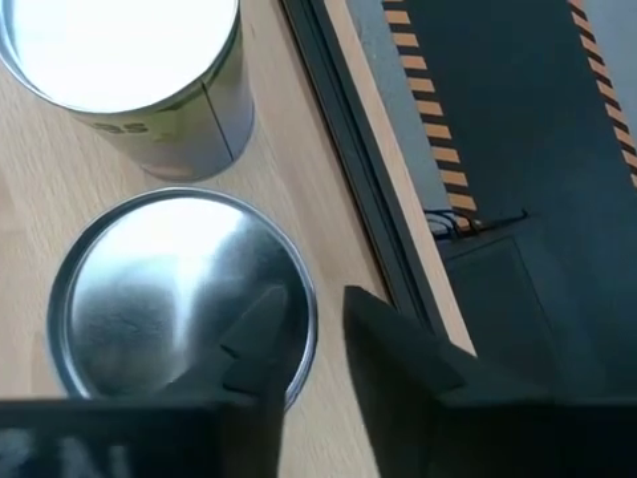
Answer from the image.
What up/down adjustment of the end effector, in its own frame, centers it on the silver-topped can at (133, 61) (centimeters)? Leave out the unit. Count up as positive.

6.0

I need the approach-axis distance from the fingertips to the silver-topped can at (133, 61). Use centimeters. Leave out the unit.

2.3

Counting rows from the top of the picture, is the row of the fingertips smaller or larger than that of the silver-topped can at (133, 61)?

larger

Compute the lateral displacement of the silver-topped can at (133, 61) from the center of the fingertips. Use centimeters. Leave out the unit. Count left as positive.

4.8

